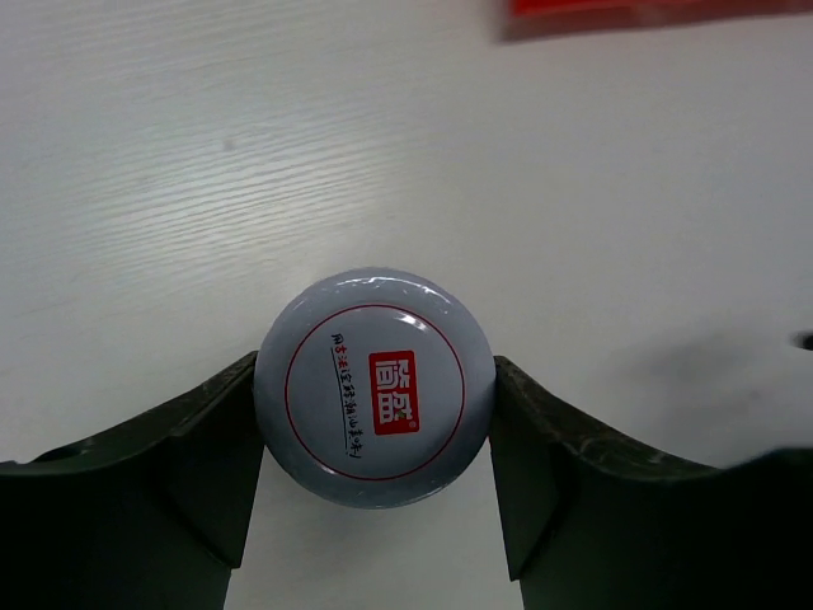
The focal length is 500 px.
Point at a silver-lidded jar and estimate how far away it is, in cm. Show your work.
Position in the image: (374, 388)
Endpoints: (254, 388), (493, 388)
Size in pixels = 493 - 254 = 239 px
Real size: about 5.9 cm
Depth = focal length * real size / size in pixels = 500 * 5.9 / 239 = 12.3 cm
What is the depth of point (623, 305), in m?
0.31
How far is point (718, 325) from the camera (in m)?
0.33
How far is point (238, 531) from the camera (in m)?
0.12
